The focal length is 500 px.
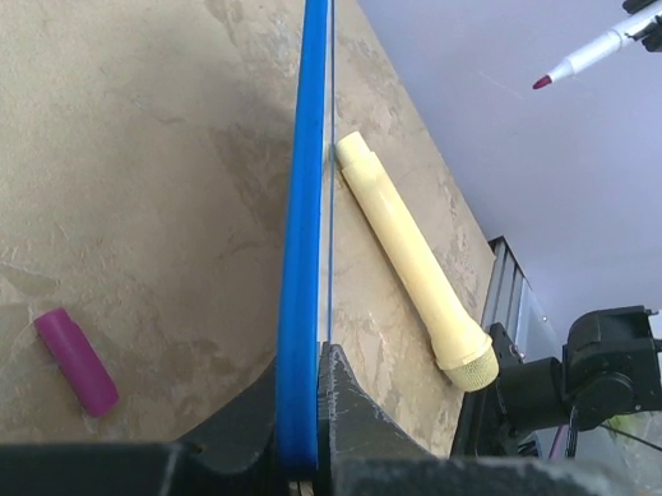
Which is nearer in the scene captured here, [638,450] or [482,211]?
[482,211]

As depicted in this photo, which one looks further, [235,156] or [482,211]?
[482,211]

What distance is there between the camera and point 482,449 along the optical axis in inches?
16.00

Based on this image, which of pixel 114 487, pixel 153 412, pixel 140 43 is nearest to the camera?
pixel 114 487

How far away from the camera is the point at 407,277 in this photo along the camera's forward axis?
399mm

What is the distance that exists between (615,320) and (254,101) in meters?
0.34

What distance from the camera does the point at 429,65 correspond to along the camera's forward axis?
638 mm

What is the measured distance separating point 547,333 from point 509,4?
1.450 ft

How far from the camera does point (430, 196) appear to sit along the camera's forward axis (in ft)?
1.82

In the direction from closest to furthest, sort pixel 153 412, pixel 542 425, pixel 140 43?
pixel 153 412
pixel 140 43
pixel 542 425

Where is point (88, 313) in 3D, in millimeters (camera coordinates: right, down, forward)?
(-96, 26, 198)

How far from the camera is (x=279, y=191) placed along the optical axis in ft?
1.08

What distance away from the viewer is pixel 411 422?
35.4cm

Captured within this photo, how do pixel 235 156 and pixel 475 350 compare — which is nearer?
pixel 235 156

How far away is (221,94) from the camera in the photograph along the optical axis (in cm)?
32.0

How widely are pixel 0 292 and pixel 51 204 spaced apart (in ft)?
0.14

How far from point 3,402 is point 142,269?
78 mm

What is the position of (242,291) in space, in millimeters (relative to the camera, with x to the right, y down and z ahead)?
(-47, 24, 268)

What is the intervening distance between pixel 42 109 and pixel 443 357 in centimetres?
32.0

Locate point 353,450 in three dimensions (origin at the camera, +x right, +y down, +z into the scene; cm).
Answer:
(0.3, 3.0, 7.2)

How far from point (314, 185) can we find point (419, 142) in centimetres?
53.6

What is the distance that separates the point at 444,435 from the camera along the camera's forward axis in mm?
386

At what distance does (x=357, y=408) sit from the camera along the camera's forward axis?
92 millimetres
